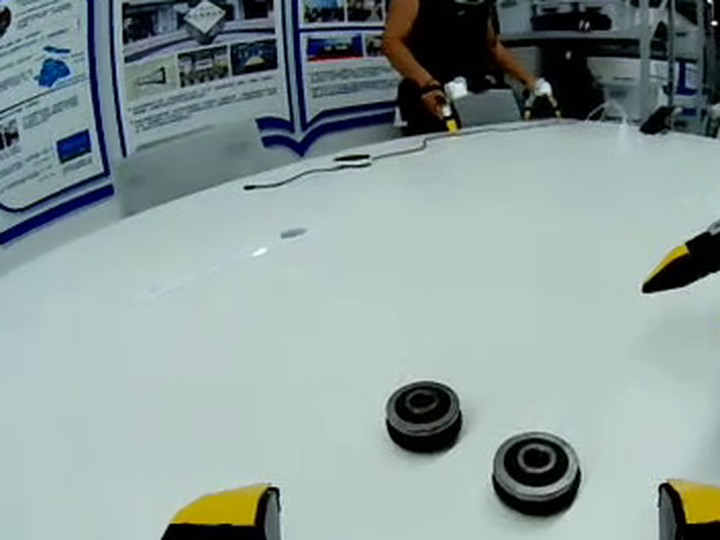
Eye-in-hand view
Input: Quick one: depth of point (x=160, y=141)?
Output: 197.4 cm.
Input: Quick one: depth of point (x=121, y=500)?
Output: 21.3 cm.
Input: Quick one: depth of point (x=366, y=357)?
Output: 31.2 cm.
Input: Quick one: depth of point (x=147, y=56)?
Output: 177.0 cm.
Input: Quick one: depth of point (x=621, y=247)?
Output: 41.3 cm.
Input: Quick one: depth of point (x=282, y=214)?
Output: 70.4 cm.
